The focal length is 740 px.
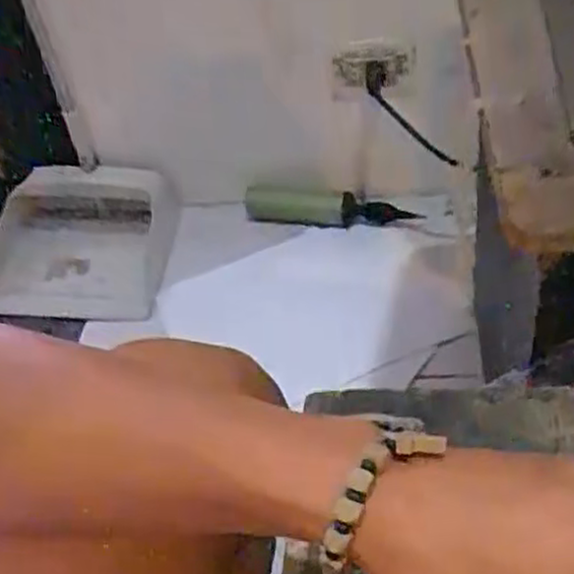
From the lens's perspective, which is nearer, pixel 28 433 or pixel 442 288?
pixel 28 433

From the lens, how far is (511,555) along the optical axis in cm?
21.2

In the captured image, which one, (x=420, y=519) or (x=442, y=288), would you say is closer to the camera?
(x=420, y=519)

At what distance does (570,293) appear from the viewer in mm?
516

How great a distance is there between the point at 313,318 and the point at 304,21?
0.483 metres

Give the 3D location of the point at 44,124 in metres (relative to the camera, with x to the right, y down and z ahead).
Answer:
(-0.365, -0.238, 1.235)

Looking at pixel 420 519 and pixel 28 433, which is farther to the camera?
pixel 28 433

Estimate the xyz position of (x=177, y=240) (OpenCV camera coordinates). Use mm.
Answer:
(-171, -67, 1243)

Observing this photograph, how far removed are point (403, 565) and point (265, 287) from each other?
1032 millimetres

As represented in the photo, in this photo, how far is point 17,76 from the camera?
1188 mm

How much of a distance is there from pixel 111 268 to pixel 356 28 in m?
0.594

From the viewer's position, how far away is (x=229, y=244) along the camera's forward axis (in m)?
1.222

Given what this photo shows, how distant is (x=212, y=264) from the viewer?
125.4cm

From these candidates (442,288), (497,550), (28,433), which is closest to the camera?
(497,550)

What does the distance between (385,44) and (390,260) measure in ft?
0.991

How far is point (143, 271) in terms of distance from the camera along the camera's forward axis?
4.283ft

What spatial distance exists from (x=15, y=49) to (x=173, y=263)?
0.369m

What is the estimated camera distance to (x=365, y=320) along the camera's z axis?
1230 millimetres

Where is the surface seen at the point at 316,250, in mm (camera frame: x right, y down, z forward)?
(50, -51, 1176)

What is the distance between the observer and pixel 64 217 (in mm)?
1264

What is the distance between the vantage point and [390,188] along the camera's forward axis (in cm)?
119.2

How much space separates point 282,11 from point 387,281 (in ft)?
1.346

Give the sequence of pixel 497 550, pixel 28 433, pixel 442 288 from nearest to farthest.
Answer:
1. pixel 497 550
2. pixel 28 433
3. pixel 442 288
